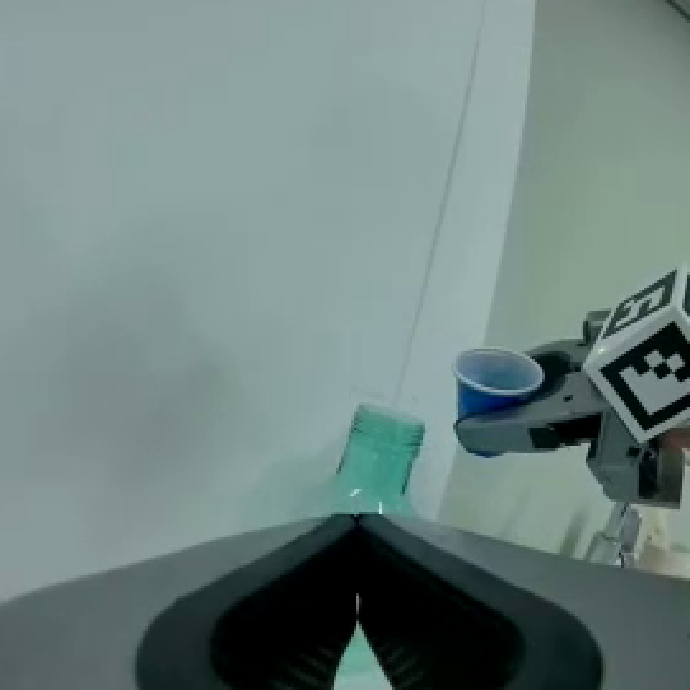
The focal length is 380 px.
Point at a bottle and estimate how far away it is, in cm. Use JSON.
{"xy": [375, 454], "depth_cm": 30.6}
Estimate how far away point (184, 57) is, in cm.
41.0
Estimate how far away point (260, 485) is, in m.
0.416
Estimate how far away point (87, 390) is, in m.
0.383
